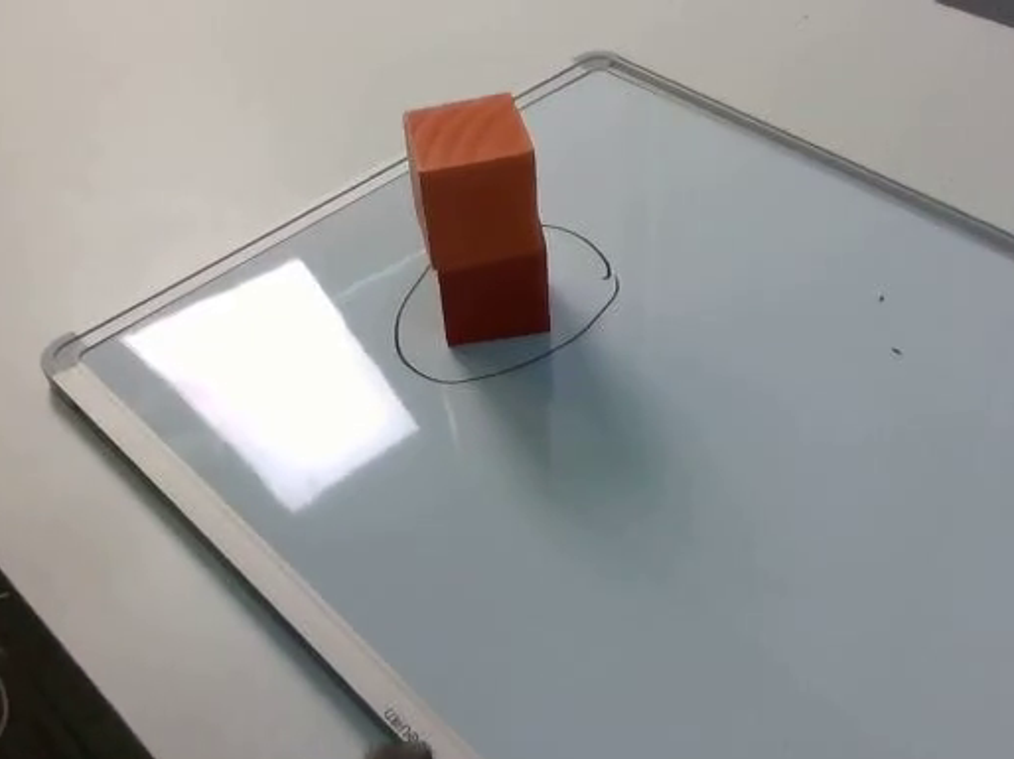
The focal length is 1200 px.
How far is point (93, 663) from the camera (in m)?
0.477
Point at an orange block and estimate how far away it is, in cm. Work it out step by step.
Position in the image: (470, 152)
Edge pixels: (460, 103), (491, 260)
Size in the image = √((491 − 460)² + (260 − 103)²) = 160 px
Real size ≈ 6.8 cm
Distance = focal length × real size / size in the image = 1200 × 6.8 / 160 = 51.0 cm
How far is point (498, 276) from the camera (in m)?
0.544
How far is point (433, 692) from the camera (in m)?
0.447
